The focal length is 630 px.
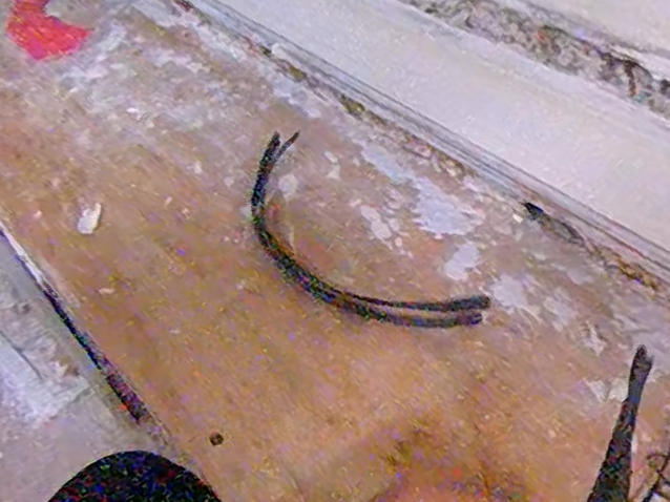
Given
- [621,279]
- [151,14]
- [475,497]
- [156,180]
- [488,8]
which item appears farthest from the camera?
[151,14]

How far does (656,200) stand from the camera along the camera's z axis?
1.471 ft

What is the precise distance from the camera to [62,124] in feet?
1.94

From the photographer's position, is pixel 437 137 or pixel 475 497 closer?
pixel 475 497

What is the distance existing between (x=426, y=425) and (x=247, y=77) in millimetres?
385

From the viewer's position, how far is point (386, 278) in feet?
1.49

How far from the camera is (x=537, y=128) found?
1.625ft

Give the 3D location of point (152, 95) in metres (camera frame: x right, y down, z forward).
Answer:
(-0.174, -0.149, 0.601)

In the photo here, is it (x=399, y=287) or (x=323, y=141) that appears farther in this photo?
(x=323, y=141)

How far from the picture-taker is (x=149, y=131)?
0.57 metres

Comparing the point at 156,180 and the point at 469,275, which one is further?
the point at 156,180

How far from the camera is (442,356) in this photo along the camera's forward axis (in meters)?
0.41

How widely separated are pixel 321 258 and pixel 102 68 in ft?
1.13

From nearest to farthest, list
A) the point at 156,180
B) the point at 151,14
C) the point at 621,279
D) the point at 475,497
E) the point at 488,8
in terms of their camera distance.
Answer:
the point at 475,497
the point at 621,279
the point at 156,180
the point at 488,8
the point at 151,14

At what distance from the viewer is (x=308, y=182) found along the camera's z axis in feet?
1.72

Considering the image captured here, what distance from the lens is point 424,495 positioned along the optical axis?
0.36m

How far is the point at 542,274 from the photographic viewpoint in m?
0.45

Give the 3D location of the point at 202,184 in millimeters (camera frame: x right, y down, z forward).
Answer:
(-111, -56, 527)

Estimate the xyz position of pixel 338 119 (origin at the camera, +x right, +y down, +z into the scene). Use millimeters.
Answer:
(3, -118, 565)

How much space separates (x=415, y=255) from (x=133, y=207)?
0.23 meters

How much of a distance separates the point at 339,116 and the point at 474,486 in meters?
0.34

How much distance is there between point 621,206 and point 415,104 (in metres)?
0.18

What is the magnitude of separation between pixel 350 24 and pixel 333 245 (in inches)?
10.04
